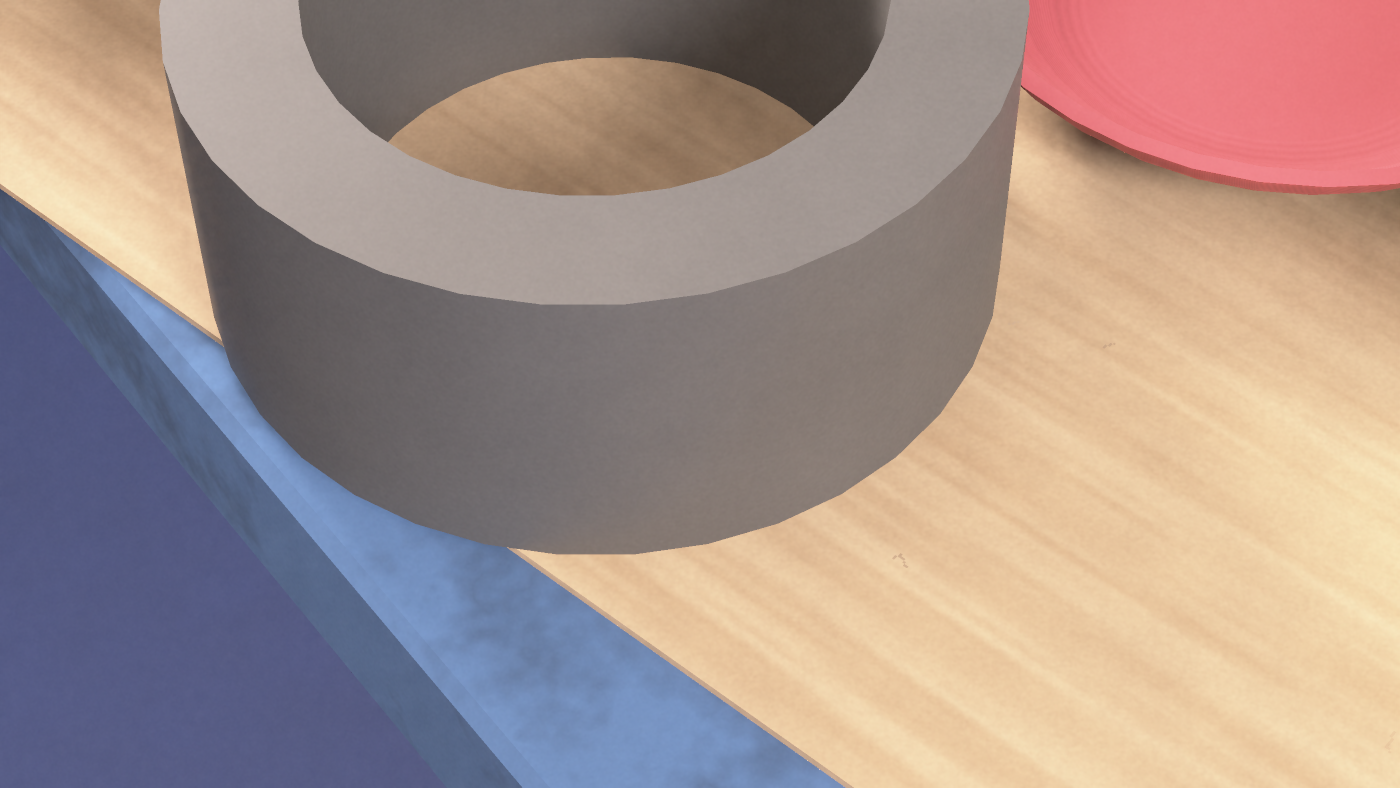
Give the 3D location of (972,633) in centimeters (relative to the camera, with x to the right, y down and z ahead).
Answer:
(3.4, 3.0, 35.6)

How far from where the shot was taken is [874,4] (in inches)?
14.88

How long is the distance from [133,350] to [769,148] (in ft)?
0.314

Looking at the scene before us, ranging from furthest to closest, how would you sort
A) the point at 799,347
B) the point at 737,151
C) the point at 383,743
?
the point at 383,743, the point at 737,151, the point at 799,347

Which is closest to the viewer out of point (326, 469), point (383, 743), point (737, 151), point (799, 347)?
point (799, 347)

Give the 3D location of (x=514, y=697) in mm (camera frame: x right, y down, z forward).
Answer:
(-23, 38, 351)

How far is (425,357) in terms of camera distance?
13.37 inches

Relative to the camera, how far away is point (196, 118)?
347 millimetres

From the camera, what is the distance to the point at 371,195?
33.9 cm

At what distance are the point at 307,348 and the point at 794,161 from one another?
2.57 inches

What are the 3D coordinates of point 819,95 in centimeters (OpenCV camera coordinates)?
(1.7, -4.3, 40.9)

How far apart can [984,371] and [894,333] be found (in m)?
0.034

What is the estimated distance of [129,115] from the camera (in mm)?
416

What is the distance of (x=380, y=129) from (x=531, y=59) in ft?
0.090

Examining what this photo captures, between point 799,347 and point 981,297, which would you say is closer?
point 799,347

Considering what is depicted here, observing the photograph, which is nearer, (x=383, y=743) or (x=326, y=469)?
(x=326, y=469)

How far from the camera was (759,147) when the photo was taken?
1.351 ft

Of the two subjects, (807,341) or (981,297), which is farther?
(981,297)

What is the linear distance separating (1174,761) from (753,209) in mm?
84

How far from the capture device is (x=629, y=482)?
0.352m

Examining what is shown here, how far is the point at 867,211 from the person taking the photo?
33.7 cm

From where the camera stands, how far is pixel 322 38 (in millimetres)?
379

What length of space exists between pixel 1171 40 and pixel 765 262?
11.5cm
